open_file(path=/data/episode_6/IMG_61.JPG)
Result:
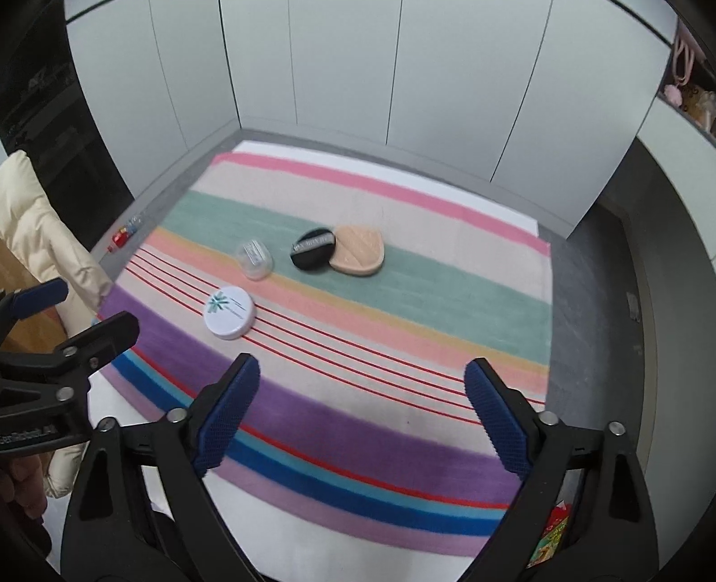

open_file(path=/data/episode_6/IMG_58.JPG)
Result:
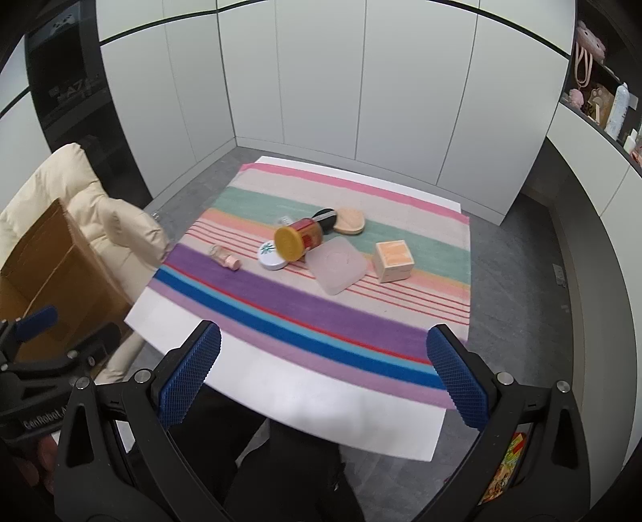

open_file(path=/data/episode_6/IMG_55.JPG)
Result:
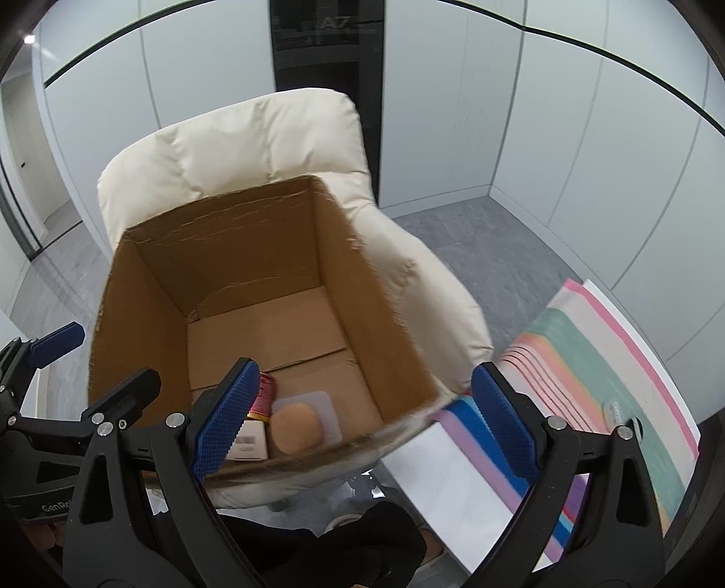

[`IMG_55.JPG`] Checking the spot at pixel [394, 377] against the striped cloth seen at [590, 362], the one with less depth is the spot at pixel [394, 377].
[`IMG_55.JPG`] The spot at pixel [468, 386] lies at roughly 34 cm from the camera.
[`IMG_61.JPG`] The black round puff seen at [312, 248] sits 29 cm from the camera.
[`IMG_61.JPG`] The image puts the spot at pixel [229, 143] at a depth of 122 cm.
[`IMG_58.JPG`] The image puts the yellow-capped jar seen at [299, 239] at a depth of 37 cm.
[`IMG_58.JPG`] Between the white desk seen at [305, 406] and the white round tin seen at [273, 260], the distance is 23 cm.
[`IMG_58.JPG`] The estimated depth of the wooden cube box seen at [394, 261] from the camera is 37 cm.
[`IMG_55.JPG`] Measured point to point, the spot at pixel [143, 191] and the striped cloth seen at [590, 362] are 80 cm apart.
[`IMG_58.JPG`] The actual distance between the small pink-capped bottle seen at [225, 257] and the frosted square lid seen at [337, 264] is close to 19 cm.
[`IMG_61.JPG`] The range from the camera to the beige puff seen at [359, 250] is 30 cm.
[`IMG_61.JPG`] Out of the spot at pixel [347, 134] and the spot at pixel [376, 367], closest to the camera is the spot at pixel [376, 367].
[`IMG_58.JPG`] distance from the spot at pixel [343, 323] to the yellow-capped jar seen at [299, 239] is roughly 14 cm
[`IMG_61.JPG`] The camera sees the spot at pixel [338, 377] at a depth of 25 cm.
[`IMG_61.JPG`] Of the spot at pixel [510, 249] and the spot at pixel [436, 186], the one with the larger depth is the spot at pixel [436, 186].
